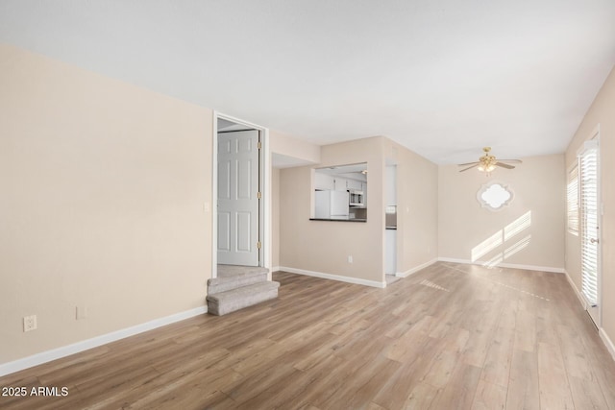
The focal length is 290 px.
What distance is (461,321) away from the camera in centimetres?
331

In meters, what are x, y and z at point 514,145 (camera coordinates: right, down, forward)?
(3.83, -1.10, 5.30)

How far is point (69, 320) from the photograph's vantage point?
97.8 inches

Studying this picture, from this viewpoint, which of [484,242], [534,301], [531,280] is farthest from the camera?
[484,242]

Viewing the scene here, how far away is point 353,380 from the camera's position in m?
2.12

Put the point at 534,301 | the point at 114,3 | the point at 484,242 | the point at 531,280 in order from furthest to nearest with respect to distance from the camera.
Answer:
the point at 484,242, the point at 531,280, the point at 534,301, the point at 114,3

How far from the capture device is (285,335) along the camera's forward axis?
2900mm

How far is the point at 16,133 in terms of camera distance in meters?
2.23

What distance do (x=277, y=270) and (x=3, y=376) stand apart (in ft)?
14.0

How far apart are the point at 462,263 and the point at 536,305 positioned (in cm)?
320

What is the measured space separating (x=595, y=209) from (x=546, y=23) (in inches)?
99.9

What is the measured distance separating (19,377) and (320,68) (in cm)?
337

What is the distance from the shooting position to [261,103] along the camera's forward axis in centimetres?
335

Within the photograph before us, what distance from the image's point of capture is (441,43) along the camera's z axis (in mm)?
2084

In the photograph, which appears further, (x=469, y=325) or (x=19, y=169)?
(x=469, y=325)

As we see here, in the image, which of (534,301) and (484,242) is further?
(484,242)

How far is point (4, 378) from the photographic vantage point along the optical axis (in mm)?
2115

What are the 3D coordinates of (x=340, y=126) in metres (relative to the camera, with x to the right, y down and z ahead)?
(0.49, -1.16, 4.23)

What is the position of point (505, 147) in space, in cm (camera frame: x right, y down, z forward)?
(378, -110, 546)

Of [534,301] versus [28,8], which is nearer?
[28,8]

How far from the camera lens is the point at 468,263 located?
6949mm

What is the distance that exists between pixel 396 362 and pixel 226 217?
319 cm

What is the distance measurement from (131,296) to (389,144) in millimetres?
4308
